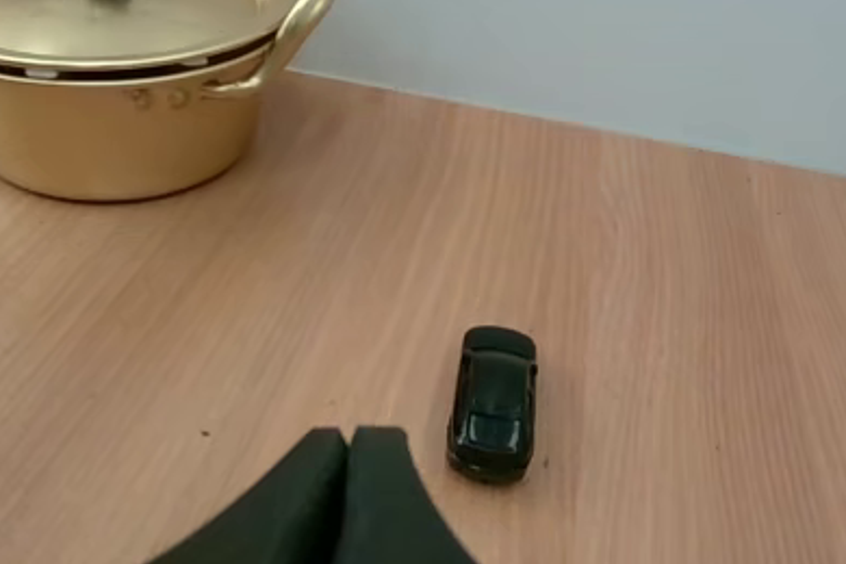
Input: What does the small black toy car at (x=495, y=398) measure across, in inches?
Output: about 1.0 inches
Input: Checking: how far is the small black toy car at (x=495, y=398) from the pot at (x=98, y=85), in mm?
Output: about 189 millimeters
